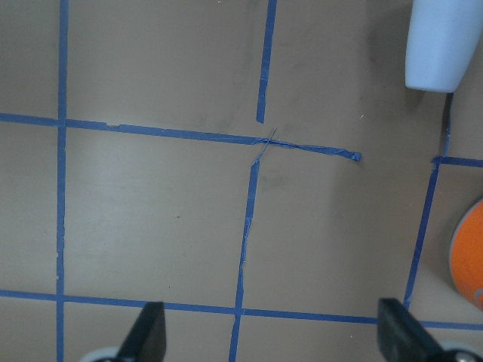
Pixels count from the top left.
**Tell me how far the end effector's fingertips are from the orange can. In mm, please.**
381

